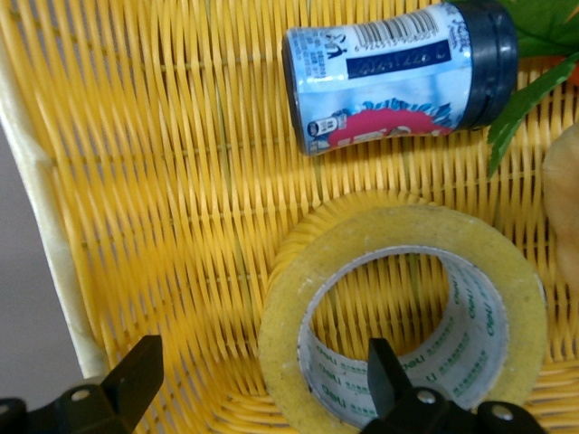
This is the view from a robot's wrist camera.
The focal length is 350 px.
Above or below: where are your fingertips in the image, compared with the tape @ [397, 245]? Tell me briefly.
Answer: In the image, the fingertips are below the tape @ [397, 245].
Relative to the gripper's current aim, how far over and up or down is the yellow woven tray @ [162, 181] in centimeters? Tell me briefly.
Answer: Go 5.0 cm to the left and 7.7 cm up.
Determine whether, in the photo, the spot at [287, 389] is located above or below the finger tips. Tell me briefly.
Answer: In the photo, the spot at [287, 389] is below the finger tips.
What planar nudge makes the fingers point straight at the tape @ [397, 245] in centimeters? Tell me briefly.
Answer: 4.8 cm to the right and 5.4 cm up, roughly.
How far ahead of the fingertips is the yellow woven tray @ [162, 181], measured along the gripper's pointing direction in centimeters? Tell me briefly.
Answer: 1.0 cm or so.
